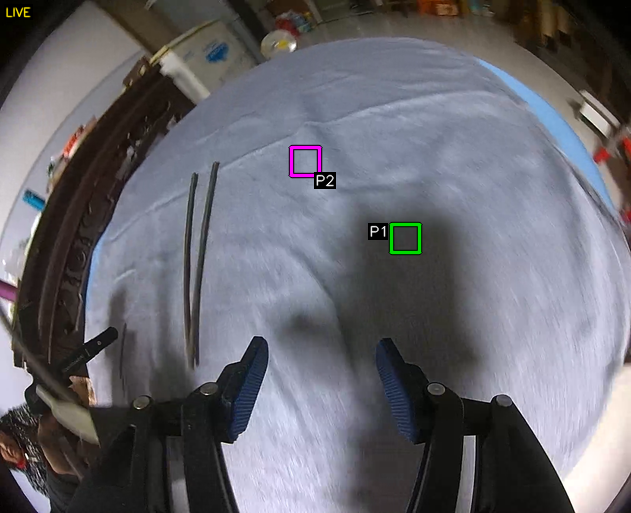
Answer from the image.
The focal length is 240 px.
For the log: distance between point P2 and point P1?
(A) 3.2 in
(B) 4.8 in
B
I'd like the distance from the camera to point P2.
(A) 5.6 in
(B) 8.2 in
B
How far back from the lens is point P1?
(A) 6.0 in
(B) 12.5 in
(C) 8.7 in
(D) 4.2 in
A
